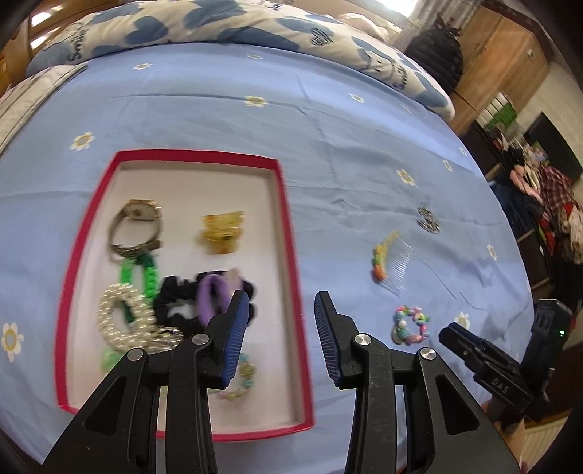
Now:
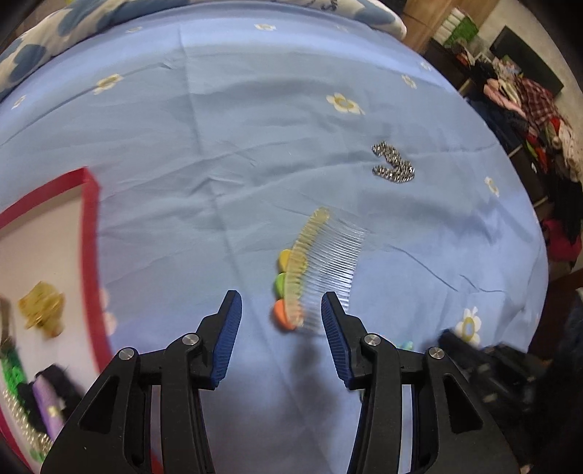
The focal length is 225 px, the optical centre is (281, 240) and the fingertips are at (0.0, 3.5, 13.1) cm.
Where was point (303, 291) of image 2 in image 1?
[386, 266]
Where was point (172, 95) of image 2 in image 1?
[314, 138]
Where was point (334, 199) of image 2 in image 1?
[399, 230]
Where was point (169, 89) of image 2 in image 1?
[309, 131]
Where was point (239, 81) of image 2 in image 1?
[352, 145]
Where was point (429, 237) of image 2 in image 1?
[444, 266]
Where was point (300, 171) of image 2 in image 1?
[384, 211]
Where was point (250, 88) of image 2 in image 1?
[358, 152]
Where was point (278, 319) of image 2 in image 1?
[378, 273]
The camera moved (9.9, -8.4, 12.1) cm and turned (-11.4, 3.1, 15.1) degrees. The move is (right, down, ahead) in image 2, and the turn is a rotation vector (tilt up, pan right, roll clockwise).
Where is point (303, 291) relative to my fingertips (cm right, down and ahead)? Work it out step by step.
Match in image 1: (386, 266)
Lens distortion: small
With the camera's turn undone = (386, 266) rotated by (11.4, -3.1, -15.1) degrees = (370, 195)
Shift in y = 195 − 291 = -96 px
Pixels from centre = 195 − 240 = -45 px
Depth = (focal length × move down − pixels from centre × move ahead) / shift = (225 × (-8.4) − (-45) × 12.1) / (-96) = (-1890 − (-544.5)) / (-96) = -1345.5 / (-96) = 14.0 cm
Right of the camera = (x − centre x) × depth / focal length = (303 − 281) × 14.0 / 225 = 1.4 cm
Down from the camera = (y − centre y) × depth / focal length = (291 − 240) × 14.0 / 225 = 3.2 cm
Offset = (right, down, depth) − fingertips = (1.4, 3.2, 14.0) − (0.0, 3.5, 13.1) = (1.4, -0.3, 0.9) cm
Is that point where the fingertips would close? maybe
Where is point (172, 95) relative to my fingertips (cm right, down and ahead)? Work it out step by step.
Match in image 1: (314, 138)
Lens distortion: too large to triangulate
Estimated depth ≈ 18.7 cm
Right of the camera ≈ -11.8 cm
Down from the camera ≈ -15.8 cm
Offset = (right, down, depth) − fingertips = (-11.8, -15.8, 18.7) − (0.0, 3.5, 13.1) = (-11.8, -19.3, 5.6) cm
Is that point where the fingertips would close? no
